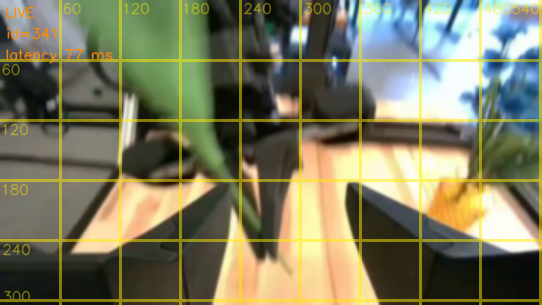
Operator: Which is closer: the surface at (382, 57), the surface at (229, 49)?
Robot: The surface at (229, 49) is closest.
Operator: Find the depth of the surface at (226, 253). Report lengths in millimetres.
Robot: 402 millimeters, roughly.
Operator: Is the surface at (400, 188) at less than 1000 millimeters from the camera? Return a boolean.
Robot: True
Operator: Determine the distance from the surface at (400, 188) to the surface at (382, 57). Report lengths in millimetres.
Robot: It comes to 3120 millimeters.
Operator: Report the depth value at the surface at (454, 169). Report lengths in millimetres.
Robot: The surface at (454, 169) sits about 548 millimeters away.
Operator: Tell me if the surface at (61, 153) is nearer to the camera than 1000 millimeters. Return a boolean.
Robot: True
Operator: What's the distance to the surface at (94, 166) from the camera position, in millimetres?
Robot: The depth is 541 millimeters.
